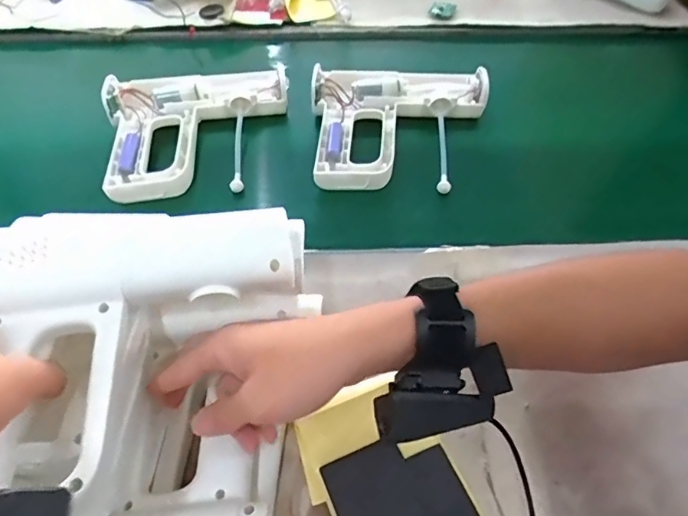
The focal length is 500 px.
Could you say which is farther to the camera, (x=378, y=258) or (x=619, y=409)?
(x=378, y=258)

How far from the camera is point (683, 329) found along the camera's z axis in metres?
0.32

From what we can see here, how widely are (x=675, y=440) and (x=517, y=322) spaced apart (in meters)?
0.19

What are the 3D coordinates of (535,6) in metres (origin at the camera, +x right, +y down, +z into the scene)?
(0.301, -0.395, 0.792)

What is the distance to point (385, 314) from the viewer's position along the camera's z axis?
0.29 meters

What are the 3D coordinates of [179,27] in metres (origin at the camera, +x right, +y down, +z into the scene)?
(-0.233, -0.327, 0.716)

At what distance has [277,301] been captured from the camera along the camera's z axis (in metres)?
0.37

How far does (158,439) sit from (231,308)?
106 millimetres

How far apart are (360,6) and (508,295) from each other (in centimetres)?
62.0

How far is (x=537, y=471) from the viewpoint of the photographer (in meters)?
0.37

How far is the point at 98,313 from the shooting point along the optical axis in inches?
11.94

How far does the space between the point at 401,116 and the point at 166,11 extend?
1.303 ft

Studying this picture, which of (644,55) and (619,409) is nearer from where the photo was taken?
(619,409)

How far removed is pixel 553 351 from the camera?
0.33 m

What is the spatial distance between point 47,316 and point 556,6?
31.94 inches

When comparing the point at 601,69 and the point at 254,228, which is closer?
the point at 254,228

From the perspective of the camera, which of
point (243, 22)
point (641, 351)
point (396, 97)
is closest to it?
point (641, 351)

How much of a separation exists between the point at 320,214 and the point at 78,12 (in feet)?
1.68

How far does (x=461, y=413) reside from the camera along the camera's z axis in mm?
304

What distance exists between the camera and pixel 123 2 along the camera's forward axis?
76.1 cm

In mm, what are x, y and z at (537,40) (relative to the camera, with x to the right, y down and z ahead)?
(287, -324, 748)

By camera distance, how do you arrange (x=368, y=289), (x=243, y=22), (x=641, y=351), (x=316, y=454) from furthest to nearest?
(x=243, y=22), (x=368, y=289), (x=316, y=454), (x=641, y=351)

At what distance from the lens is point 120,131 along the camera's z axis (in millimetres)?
583
